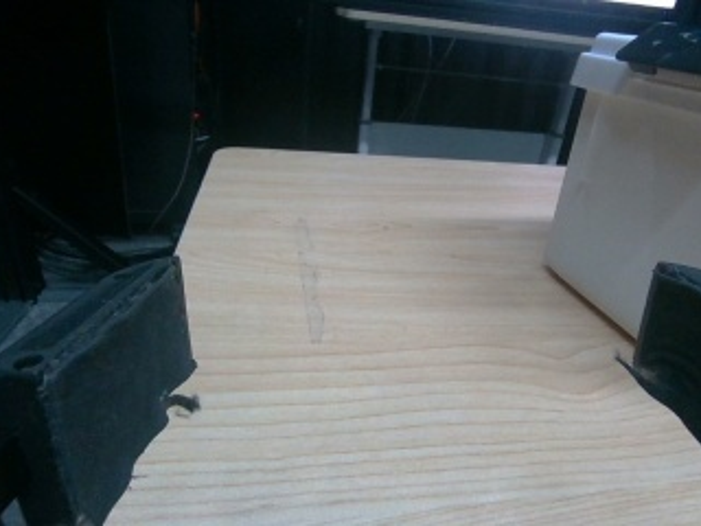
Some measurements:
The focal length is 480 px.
Q: camera to the surface at [432, 209] distance pls
In centimeters, please.
A: 40.6
Q: Is it the surface at [476, 71] or the surface at [235, 154] that's closer to the camera?
A: surface at [235, 154]
Q: So how far away from us is the surface at [483, 336] in this picture in centimeters?
A: 24.7
Q: Distance from camera: which is greater, the surface at [336, 196] or the surface at [410, 117]?
A: surface at [410, 117]
Q: depth from camera for the surface at [239, 318]
In centimeters, please.
A: 24.4
